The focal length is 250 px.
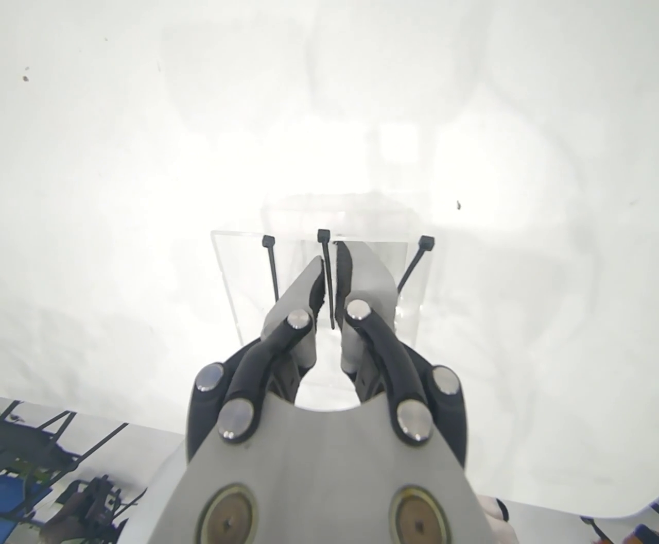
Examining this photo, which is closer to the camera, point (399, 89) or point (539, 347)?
point (399, 89)

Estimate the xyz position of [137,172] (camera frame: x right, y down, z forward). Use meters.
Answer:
(-0.117, -0.052, 0.136)

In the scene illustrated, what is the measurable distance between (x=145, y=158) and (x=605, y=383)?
31.7 cm

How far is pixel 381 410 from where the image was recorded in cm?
6.3

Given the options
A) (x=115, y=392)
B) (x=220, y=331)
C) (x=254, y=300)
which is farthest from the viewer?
(x=115, y=392)

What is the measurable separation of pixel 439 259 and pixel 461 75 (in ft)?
0.269

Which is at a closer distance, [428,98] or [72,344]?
[428,98]

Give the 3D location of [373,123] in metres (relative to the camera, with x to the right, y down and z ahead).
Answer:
(0.018, -0.061, 0.104)

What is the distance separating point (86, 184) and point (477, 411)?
0.316 meters

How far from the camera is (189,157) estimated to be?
0.126 meters

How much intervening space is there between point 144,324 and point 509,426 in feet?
1.029

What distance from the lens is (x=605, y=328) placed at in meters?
0.134

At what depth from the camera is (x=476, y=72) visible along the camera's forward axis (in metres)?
0.090

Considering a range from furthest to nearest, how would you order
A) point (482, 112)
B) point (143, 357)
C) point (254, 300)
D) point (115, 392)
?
1. point (115, 392)
2. point (143, 357)
3. point (254, 300)
4. point (482, 112)

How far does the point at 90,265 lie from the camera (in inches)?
7.15

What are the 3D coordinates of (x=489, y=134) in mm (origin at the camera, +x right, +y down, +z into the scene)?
(66, -53, 99)

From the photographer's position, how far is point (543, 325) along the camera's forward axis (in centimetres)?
13.8

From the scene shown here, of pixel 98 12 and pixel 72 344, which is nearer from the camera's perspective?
pixel 98 12

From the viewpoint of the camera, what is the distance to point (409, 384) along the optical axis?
6.3cm

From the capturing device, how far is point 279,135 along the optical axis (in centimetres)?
11.3

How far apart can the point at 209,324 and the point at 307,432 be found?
15.9cm

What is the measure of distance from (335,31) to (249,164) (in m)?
0.068

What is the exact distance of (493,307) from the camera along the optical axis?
0.139 m
